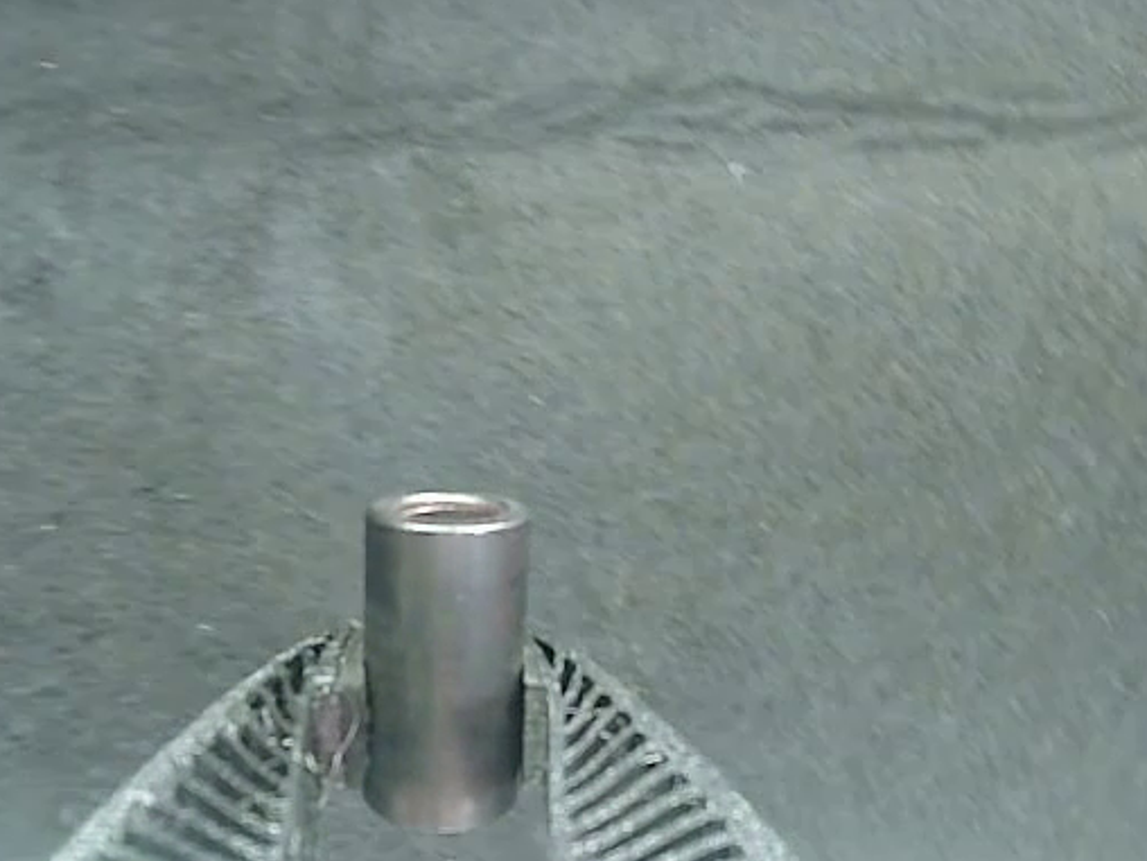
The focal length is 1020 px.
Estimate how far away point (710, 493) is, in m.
0.183
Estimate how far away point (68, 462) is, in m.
0.151
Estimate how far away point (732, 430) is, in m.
0.188
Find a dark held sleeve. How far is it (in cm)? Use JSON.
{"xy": [445, 615], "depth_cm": 11.6}
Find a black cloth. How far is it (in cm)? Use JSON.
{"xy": [766, 299], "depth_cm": 19.8}
